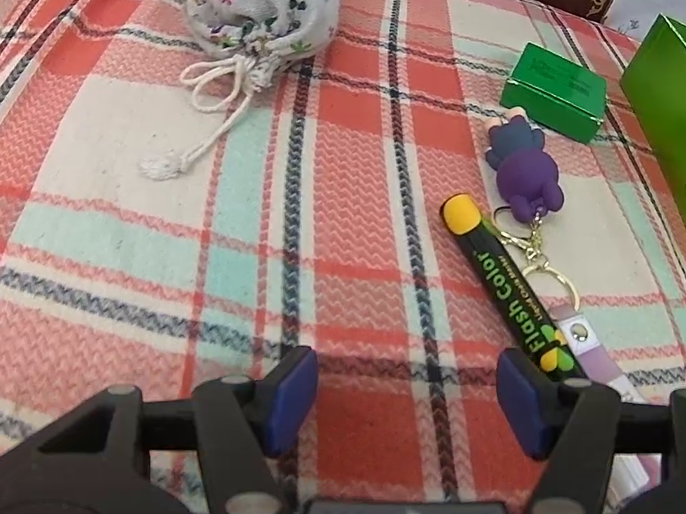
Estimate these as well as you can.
Q: how wide the purple bear keychain is? Reply in plain English.
A: The purple bear keychain has a width of 2.7 cm.
Q: Checking: how far is the small green box at (558, 93) from my camera right now? Reply in plain English.
A: The small green box at (558, 93) appears at a camera distance of 27.7 cm.
Q: what is distance between the purple bear keychain at (527, 174) and the small green box at (558, 93)
Reply in plain English.
A: A string stretched from the purple bear keychain at (527, 174) to the small green box at (558, 93) would measure 8.0 cm.
Q: How far back from the lens is the purple bear keychain? Reply in plain English.
A: The distance from the camera to the purple bear keychain comes out to 22.7 cm.
